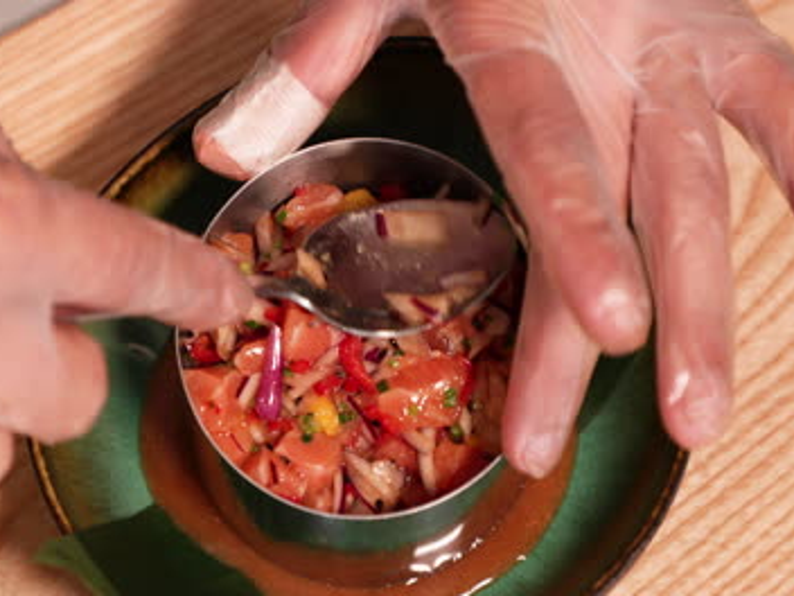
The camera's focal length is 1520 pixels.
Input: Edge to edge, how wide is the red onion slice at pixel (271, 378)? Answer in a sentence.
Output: For the red onion slice at pixel (271, 378), the width is 5 millimeters.
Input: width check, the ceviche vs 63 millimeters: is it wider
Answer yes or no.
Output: yes
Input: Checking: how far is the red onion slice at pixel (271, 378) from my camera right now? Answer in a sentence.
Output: The camera sees the red onion slice at pixel (271, 378) at a depth of 365 millimeters.
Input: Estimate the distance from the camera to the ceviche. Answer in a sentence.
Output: The camera sees the ceviche at a depth of 374 millimeters.
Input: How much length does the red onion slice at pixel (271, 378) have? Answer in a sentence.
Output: The overall length of the red onion slice at pixel (271, 378) works out to 23 millimeters.
